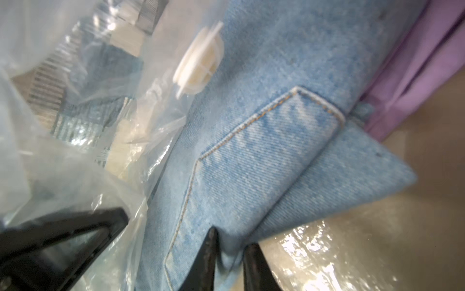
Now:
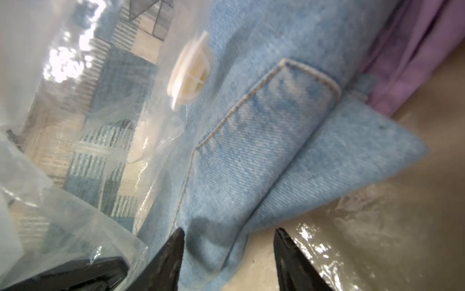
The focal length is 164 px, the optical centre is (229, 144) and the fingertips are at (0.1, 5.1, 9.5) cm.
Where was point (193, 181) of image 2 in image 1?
[197, 191]
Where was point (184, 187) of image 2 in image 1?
[187, 197]
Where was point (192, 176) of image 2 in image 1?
[196, 186]
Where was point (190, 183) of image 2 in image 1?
[193, 193]
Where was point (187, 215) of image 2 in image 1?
[193, 224]
